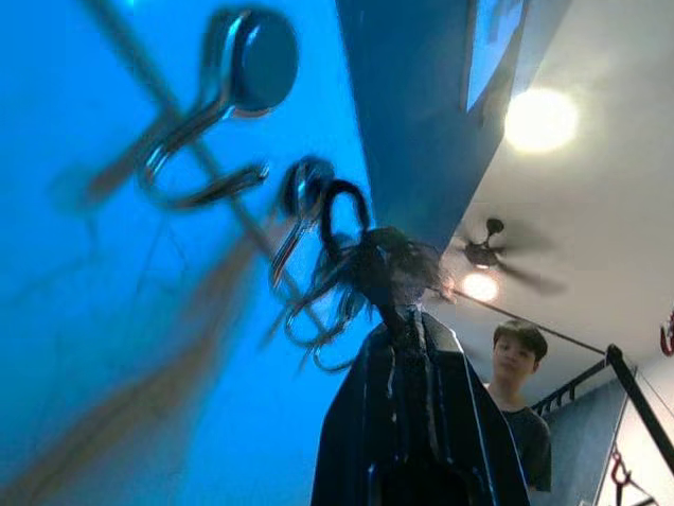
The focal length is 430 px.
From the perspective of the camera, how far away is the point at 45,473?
8.5 cm

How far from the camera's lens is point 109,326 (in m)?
0.083

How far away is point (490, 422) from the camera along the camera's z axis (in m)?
0.073

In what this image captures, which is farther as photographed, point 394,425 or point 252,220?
point 252,220

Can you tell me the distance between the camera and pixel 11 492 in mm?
80

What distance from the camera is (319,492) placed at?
6.7 centimetres

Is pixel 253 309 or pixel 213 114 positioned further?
pixel 253 309

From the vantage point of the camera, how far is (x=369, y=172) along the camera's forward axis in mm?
157

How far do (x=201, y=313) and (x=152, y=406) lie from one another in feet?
0.084

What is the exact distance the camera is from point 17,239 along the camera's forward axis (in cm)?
6.2

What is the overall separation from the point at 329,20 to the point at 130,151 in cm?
6.1

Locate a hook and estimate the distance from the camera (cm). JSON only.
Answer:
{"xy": [246, 74], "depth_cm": 7.7}

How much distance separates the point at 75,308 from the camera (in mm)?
75

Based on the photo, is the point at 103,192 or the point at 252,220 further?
the point at 252,220

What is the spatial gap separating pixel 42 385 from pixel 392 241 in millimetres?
76

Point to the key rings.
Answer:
(316, 306)

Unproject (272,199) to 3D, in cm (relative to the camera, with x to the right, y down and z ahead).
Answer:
(-1.6, -1.4, 11.1)

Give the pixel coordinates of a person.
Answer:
[519,365]

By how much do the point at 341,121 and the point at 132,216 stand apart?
7.2cm

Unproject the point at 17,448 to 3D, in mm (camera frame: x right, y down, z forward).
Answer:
(-57, 35, 77)
